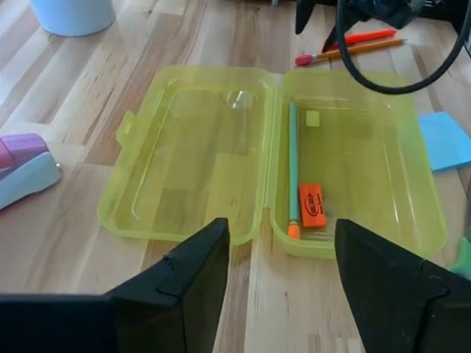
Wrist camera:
- gripper lateral delta to the orange eraser at (312,211) (mm): 38 right
- the orange pencil at (306,59) forward separation from the jaw tips along the tool axis (mm): 365
- planar TCP move to the orange pencil at (306,59) (mm): 53 right, then 62 up
- remaining stroke from fingertips to the orange eraser at (312,211) (mm): 165
